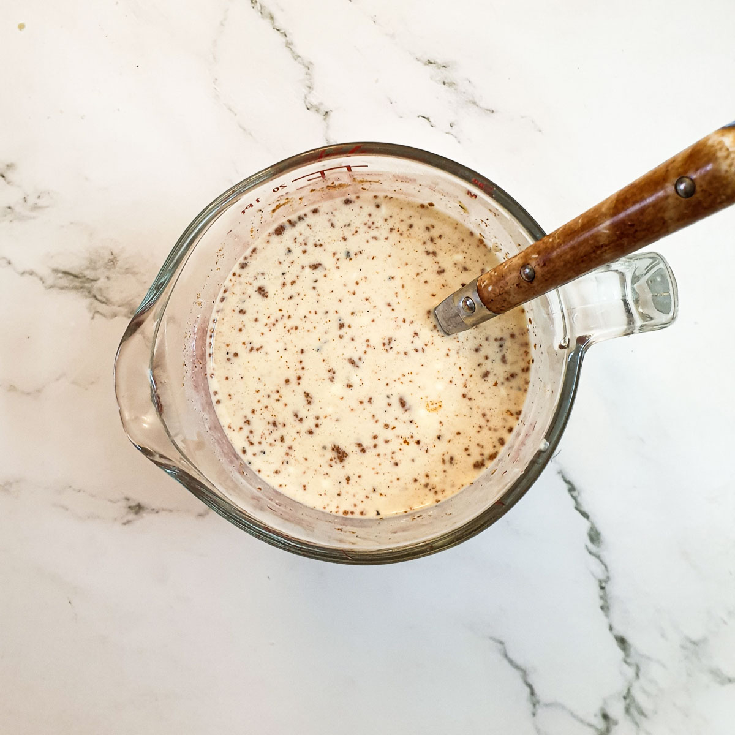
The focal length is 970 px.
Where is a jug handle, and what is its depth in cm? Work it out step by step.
Position in the image: (620, 299)
Opposite edges: (565, 320), (675, 280)
Apparent span = sqrt((675 - 565)^2 + (320 - 280)^2) = 117 px
Actual span: about 3.6 cm
Depth = focal length * actual span / apparent span = 970 * 3.6 / 117 = 29.8 cm
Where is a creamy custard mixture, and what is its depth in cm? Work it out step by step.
Position in the image: (364, 359)
Opposite edges: (289, 220), (441, 500)
Apparent span = sqrt((441 - 289)^2 + (500 - 220)^2) = 319 px
Actual span: about 11.0 cm
Depth = focal length * actual span / apparent span = 970 * 11.0 / 319 = 33.4 cm
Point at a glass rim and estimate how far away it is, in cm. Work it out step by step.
Position in the image: (427, 542)
Opposite edges: (302, 153), (424, 554)
Apparent span = sqrt((424 - 302)^2 + (554 - 153)^2) = 419 px
Actual span: about 13.4 cm
Depth = focal length * actual span / apparent span = 970 * 13.4 / 419 = 31.0 cm
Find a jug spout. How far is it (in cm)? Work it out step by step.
Position in the image: (141, 392)
Opposite edges: (138, 309), (153, 460)
Apparent span = sqrt((153 - 138)^2 + (460 - 309)^2) = 152 px
Actual span: about 4.9 cm
Depth = focal length * actual span / apparent span = 970 * 4.9 / 152 = 31.3 cm
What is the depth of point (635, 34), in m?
0.361
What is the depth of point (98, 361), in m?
0.357
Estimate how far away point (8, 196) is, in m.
0.359
